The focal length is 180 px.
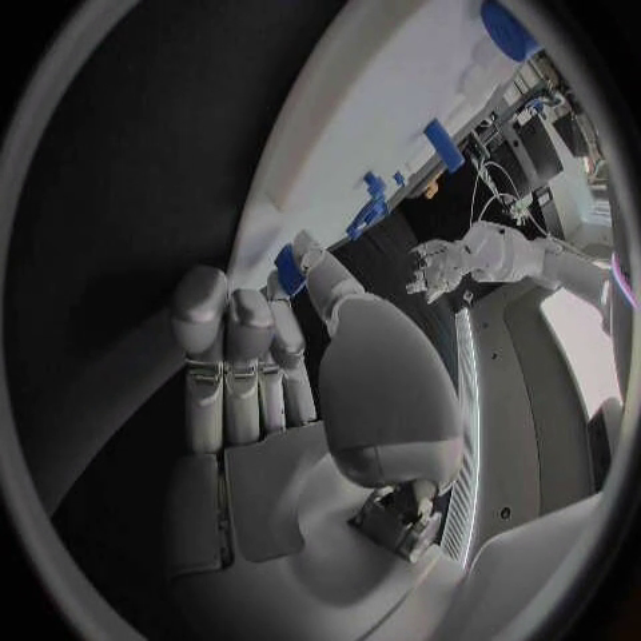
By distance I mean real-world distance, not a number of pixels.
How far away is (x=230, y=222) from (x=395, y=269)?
1594 millimetres

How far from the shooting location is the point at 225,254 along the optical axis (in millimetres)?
106

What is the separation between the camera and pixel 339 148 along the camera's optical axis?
0.067 m

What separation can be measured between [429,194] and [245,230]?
2.256 meters

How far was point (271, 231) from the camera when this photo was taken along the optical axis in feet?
0.380

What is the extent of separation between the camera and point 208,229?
0.254 ft

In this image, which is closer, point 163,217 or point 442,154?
point 163,217

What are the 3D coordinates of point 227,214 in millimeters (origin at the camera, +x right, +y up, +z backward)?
(-46, 44, -81)

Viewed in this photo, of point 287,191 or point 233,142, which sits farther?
point 287,191

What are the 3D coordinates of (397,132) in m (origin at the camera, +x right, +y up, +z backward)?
(0.052, 0.096, -0.084)

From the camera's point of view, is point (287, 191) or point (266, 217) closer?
point (287, 191)

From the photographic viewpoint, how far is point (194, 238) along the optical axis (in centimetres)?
7.4

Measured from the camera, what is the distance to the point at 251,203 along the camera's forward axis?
0.266 ft

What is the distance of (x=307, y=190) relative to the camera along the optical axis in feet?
0.262

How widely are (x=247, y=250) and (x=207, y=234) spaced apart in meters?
0.034

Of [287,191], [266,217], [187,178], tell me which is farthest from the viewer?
[266,217]

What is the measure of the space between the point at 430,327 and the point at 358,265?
107.2 centimetres

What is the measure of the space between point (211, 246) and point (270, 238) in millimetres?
45

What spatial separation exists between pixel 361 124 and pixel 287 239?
96mm

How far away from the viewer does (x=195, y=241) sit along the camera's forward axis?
7.6 centimetres

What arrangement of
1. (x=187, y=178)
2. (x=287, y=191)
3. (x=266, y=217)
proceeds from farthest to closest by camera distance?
(x=266, y=217) > (x=287, y=191) > (x=187, y=178)

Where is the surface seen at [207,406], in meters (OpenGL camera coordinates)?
(-0.052, -0.033, -0.074)

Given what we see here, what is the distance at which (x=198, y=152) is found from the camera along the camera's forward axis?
0.142 ft
